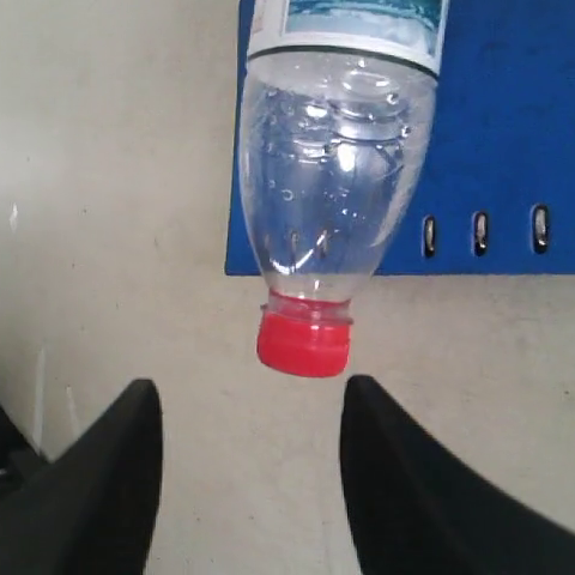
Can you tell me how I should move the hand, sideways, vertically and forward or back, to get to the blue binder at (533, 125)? 91 millimeters right, 47 millimeters up, 88 millimeters forward
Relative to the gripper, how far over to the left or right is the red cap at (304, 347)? 18 millimeters right
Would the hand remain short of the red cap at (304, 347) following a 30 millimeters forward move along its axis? yes
